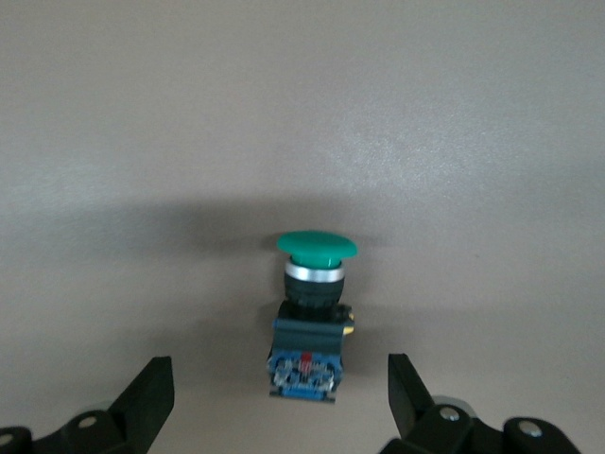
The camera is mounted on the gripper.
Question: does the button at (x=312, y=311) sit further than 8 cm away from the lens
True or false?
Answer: true

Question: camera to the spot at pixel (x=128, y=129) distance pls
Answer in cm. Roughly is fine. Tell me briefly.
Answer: Roughly 19 cm from the viewpoint.

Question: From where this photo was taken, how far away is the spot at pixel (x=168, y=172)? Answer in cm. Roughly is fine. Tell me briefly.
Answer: Estimated at 19 cm.

